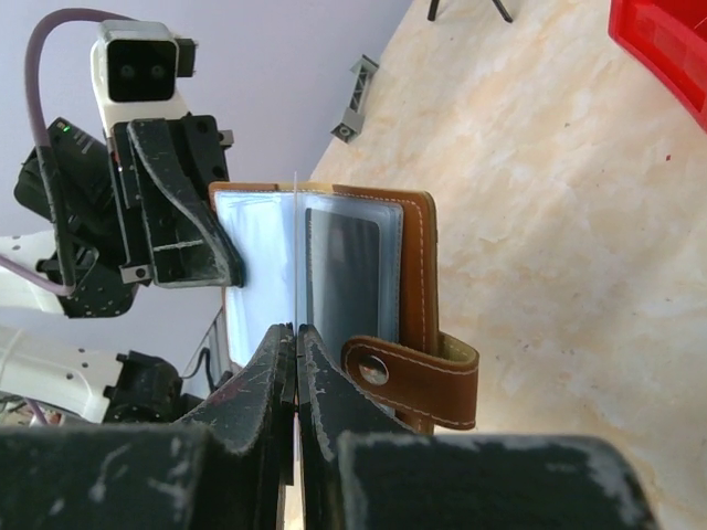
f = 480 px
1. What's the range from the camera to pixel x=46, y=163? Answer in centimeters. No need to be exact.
Around 31 centimeters.
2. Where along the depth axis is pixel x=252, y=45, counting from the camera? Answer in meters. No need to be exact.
Around 0.70 meters.
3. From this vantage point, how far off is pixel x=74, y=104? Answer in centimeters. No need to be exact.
Around 66 centimeters.
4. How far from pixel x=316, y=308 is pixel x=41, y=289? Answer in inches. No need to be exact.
Around 12 inches.
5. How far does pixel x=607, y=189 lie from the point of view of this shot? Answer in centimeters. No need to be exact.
Around 28 centimeters.
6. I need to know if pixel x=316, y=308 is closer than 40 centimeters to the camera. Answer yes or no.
Yes.
